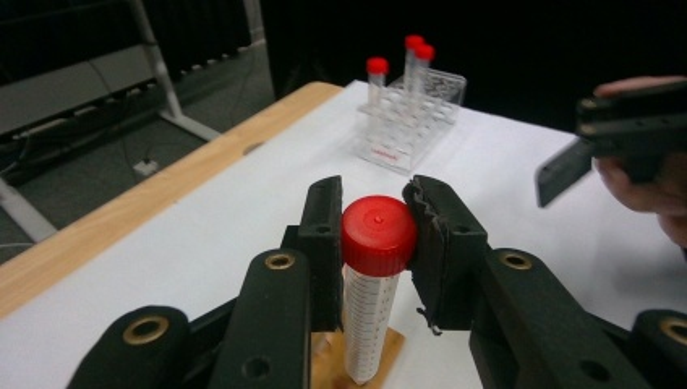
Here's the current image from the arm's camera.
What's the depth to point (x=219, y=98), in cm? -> 199 cm.
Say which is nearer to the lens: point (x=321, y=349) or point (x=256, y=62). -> Point (x=321, y=349).
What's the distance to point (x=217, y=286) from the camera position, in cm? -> 32 cm.
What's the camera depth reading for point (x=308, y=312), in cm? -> 6 cm.
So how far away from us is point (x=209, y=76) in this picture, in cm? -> 224 cm.
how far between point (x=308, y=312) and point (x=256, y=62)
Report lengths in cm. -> 257 cm.
